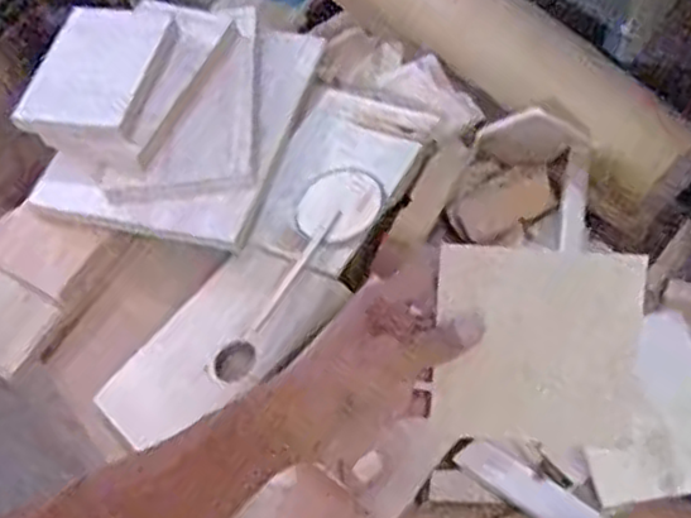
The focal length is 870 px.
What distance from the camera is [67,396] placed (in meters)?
0.751

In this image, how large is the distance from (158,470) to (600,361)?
264 millimetres

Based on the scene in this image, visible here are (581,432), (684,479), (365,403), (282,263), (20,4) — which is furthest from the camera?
(20,4)

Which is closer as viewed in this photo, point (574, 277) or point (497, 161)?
point (574, 277)

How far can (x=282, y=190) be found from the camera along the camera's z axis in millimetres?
750

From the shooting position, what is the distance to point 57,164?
77.1 cm

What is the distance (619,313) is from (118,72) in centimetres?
49.1

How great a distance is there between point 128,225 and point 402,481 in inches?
12.60

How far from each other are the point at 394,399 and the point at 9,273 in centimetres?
40.2

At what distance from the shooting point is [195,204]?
746mm

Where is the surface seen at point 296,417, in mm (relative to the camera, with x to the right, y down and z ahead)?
(-26, 85, 470)

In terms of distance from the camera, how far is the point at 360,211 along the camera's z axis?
2.342ft

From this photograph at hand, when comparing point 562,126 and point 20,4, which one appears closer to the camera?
point 562,126

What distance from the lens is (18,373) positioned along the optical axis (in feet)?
2.424

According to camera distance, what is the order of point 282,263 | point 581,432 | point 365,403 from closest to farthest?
point 365,403, point 581,432, point 282,263

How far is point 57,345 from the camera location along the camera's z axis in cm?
76.3

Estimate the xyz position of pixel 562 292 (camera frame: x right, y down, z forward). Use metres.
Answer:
(0.128, 0.020, 0.512)

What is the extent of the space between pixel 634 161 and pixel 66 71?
0.504 m

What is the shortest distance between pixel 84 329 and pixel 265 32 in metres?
0.331

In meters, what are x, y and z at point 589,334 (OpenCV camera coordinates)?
(0.145, 0.045, 0.518)

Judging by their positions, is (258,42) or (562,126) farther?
(258,42)

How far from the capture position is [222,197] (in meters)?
0.749

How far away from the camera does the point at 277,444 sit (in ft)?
1.531
